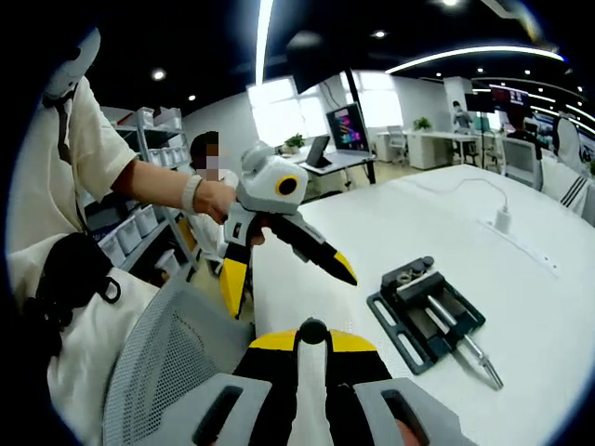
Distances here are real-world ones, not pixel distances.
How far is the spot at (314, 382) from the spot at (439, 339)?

Straight line: 161 mm.

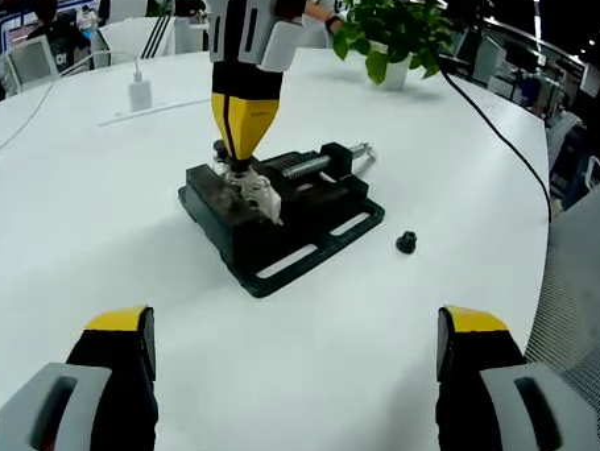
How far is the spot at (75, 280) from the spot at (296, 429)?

Straight line: 183 mm.

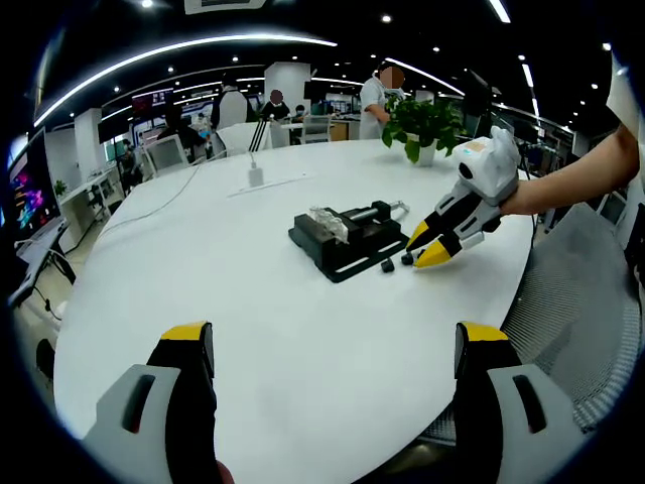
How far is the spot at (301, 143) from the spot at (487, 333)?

Straight line: 3592 mm.

